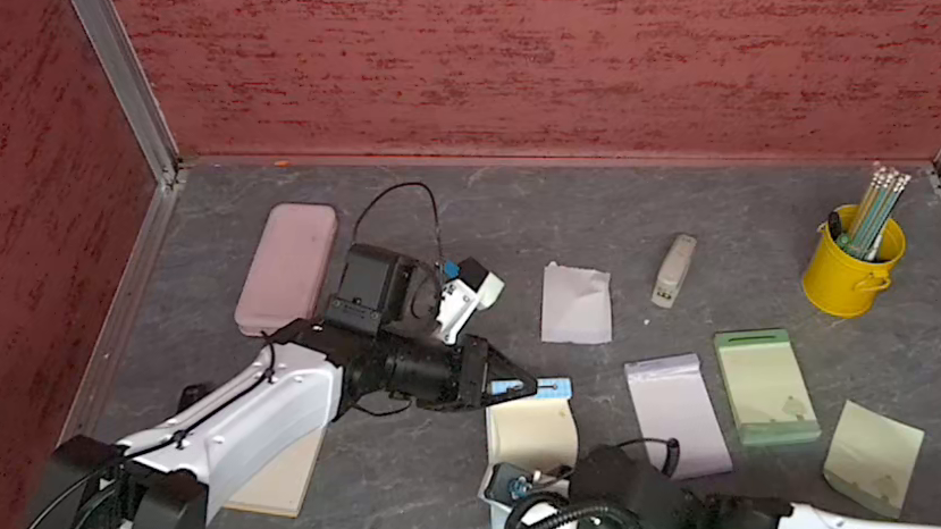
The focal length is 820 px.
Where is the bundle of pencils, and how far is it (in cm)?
(883, 187), 97.9 cm
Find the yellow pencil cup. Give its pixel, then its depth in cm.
(839, 283), 101.8 cm
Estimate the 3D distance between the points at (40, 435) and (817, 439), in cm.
91.0
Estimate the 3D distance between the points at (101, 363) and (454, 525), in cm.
52.6
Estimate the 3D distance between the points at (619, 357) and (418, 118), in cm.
46.4
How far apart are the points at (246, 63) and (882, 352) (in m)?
0.925
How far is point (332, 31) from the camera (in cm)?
108.5
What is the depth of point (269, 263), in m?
1.091
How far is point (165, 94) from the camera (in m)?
1.177
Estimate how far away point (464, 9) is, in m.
1.055
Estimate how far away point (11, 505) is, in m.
0.915
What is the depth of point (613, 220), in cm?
116.5
